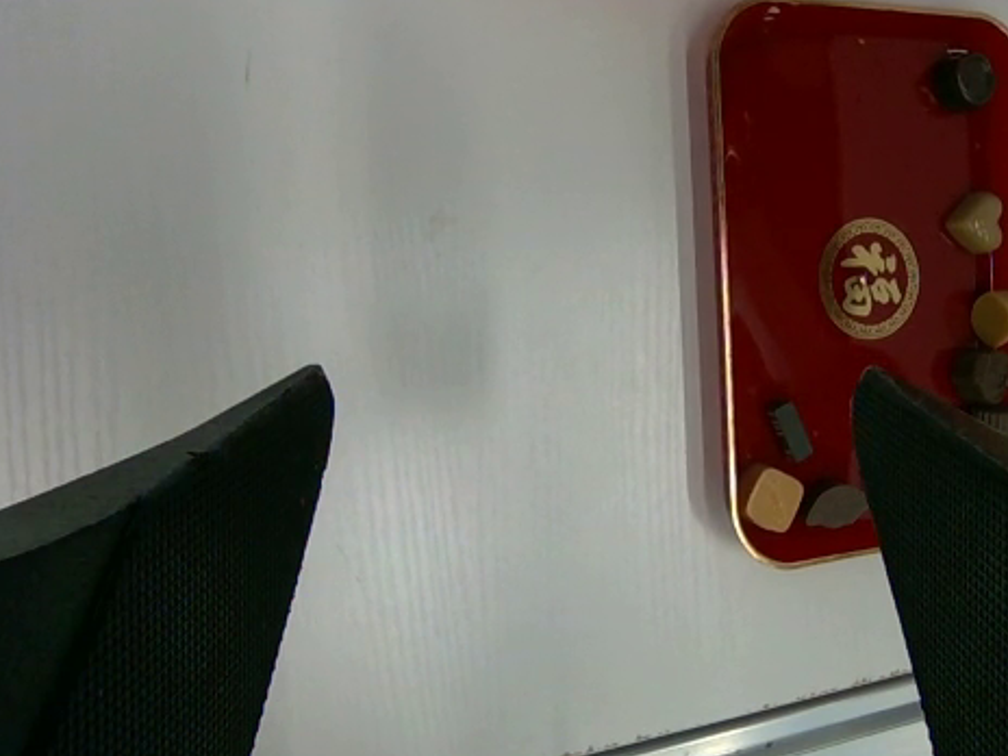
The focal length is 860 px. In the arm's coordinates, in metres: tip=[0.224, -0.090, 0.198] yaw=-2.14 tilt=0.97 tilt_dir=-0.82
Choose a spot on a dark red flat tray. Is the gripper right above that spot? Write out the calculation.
Dark red flat tray: at (826, 155)
Going straight down, the gripper lands at: (430, 361)
Offset right in the image ≈ 0.174 m
Offset up in the image ≈ 0.090 m
Image right, in the arm's axes = (cos(yaw), sin(yaw)) = (cos(-2.14), sin(-2.14)) = (-0.539, -0.842)
Image up, in the arm's axes = (-sin(yaw), cos(yaw)) = (0.842, -0.539)
Move = offset right × image right + offset up × image up = 0.174 × (-0.539, -0.842) + 0.090 × (0.842, -0.539) = (-0.018, -0.195) m
Goal = tip + move = (0.224, -0.090) + (-0.018, -0.195) = (0.206, -0.285) m
Length of the move = √((-0.018)² + (-0.195)²) = 0.196 m
Lined up (within 0.02 m)? 0.196 ≥ 0.02, so no
